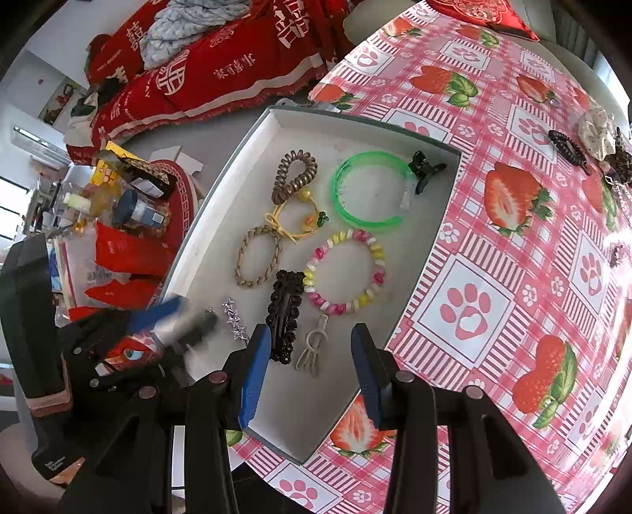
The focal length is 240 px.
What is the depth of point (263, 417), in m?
0.197
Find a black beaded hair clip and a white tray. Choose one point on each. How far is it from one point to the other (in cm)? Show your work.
Black beaded hair clip: pixel (286, 299), depth ≈ 20.7 cm
White tray: pixel (299, 409), depth ≈ 19.0 cm
Offset across the image ≈ 9.9 cm
Depth offset = 20.7 - 19.0 = 1.7 cm
Distance = √(offset across the image² + depth offset²) = √(9.9² + 1.7²) = 10.0 cm
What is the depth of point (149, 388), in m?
0.066
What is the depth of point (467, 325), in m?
0.164
